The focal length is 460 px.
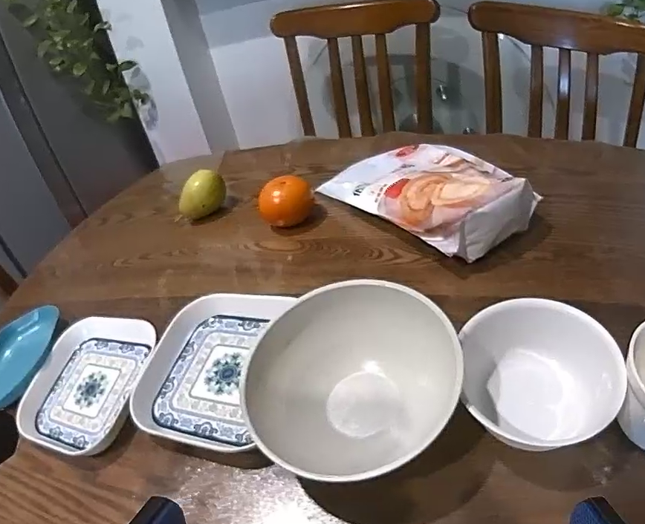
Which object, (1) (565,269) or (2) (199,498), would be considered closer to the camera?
(2) (199,498)

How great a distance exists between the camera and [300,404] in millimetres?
315

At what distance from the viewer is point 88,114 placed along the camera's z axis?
1.299m

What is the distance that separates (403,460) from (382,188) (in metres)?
0.316

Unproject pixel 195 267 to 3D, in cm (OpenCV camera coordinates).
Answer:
(-14.4, 0.2, 50.7)

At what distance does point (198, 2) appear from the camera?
133.8cm

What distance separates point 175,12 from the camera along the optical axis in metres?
1.261

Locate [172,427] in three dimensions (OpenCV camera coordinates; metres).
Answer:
(-0.126, 0.128, 0.342)

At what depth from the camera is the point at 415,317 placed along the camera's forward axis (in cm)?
30.7

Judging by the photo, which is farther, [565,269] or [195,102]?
[195,102]

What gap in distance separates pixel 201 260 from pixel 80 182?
3.417 feet

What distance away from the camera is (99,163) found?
1.376 meters

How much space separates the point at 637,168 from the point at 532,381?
15.96 inches

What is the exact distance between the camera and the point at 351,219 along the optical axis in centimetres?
50.9

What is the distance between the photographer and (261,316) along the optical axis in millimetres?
412

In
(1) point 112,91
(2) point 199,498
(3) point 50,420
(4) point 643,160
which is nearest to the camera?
(2) point 199,498

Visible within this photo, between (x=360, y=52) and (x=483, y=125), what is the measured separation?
48.6cm

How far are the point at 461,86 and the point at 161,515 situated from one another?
1469 mm

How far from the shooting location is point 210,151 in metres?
1.541

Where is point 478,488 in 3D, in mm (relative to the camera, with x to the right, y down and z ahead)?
(99, 142, 254)

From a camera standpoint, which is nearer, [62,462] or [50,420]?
[62,462]

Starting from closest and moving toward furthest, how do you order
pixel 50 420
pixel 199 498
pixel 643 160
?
1. pixel 199 498
2. pixel 50 420
3. pixel 643 160

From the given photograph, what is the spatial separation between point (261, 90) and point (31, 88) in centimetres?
76.8
